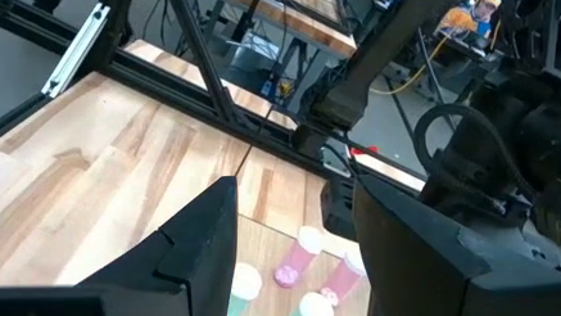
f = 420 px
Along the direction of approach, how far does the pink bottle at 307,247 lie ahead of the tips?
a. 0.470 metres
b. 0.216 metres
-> b
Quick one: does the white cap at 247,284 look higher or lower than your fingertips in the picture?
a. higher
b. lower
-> b
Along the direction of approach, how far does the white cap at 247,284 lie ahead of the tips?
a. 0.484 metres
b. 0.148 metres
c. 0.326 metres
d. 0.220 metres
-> b
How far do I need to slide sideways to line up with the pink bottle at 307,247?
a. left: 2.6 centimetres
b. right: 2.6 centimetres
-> b
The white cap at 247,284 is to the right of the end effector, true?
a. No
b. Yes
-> a
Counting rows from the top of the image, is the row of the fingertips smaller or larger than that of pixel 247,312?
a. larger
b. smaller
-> b
